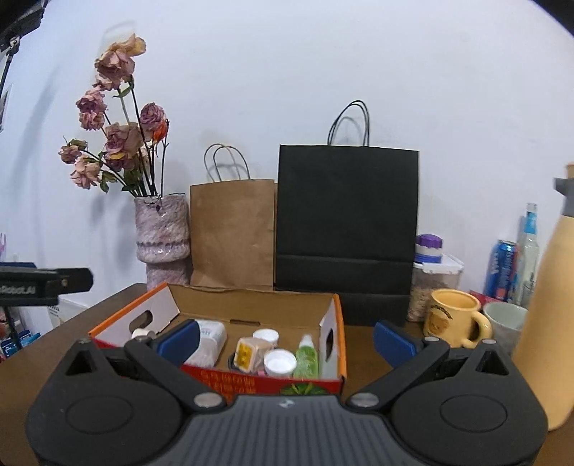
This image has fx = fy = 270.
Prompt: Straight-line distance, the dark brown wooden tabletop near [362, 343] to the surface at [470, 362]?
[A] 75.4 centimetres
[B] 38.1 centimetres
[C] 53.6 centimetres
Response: [B]

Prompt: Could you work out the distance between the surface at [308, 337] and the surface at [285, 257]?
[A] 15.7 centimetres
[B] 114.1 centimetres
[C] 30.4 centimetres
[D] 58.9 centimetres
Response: [A]

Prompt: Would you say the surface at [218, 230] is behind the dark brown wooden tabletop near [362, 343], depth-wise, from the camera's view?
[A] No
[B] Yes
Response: [B]

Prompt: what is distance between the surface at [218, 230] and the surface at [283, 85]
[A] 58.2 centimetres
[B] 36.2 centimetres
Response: [B]

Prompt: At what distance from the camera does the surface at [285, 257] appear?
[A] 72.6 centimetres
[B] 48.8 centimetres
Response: [B]

